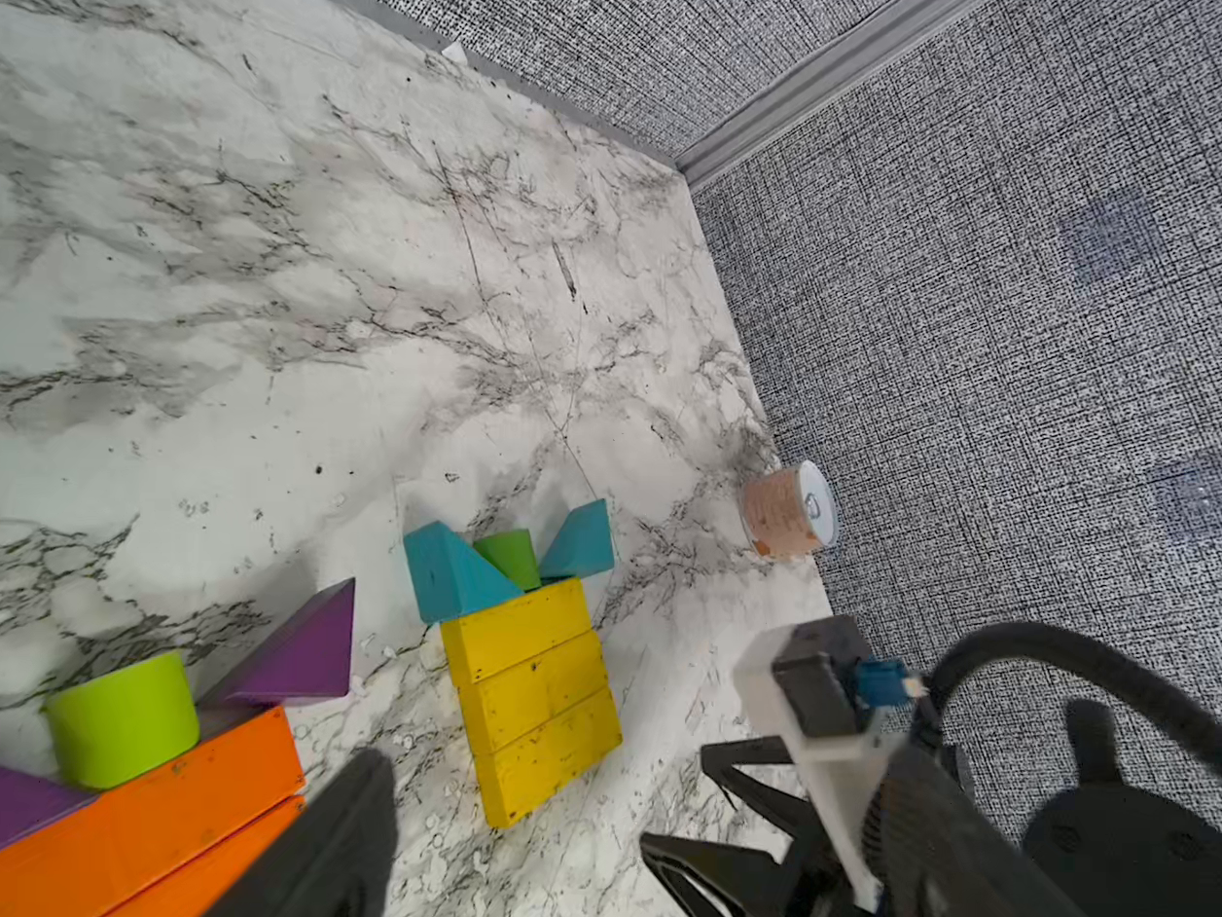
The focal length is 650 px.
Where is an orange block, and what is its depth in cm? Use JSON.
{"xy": [34, 894], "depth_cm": 17.0}
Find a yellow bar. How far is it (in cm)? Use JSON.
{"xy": [494, 638], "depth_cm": 31.4}
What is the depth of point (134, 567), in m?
0.221
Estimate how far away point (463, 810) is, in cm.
29.0
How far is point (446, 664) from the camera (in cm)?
30.6
